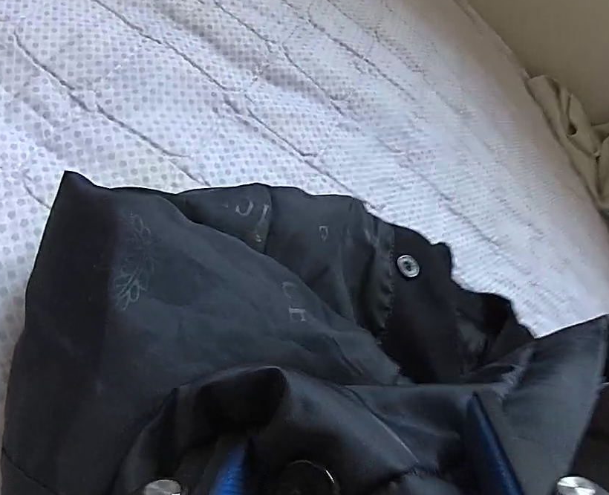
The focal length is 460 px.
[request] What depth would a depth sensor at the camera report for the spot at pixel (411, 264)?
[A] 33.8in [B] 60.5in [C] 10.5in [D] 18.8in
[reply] [C] 10.5in
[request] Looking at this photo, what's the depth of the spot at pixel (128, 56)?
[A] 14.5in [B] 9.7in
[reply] [B] 9.7in
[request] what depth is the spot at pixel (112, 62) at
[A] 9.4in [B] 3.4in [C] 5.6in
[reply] [A] 9.4in
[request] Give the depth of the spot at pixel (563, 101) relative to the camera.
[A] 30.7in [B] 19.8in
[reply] [A] 30.7in
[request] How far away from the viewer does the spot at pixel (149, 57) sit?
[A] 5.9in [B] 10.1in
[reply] [B] 10.1in
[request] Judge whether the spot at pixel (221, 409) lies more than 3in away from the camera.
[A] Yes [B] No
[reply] [A] Yes
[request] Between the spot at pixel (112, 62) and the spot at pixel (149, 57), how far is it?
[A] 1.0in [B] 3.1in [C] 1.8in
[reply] [A] 1.0in
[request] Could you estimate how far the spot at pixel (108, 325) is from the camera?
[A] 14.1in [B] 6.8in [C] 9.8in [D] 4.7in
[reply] [D] 4.7in
